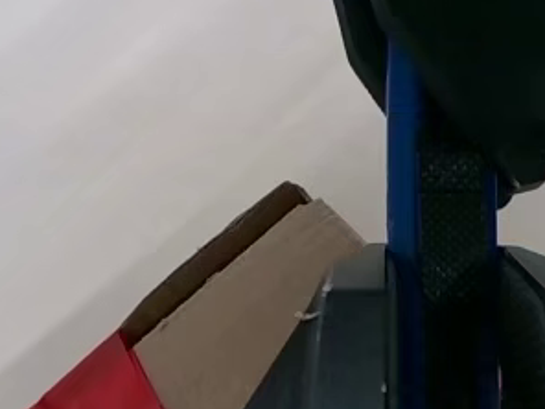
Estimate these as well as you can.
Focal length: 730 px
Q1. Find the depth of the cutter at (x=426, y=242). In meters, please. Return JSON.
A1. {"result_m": 0.093}

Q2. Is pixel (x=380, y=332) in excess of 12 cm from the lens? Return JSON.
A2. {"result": false}

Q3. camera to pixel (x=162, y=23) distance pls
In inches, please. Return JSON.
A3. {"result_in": 14.7}

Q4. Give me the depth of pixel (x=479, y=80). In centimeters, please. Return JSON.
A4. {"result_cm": 9.8}

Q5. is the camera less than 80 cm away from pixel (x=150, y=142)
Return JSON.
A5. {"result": true}

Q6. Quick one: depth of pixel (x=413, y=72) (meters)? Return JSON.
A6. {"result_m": 0.101}

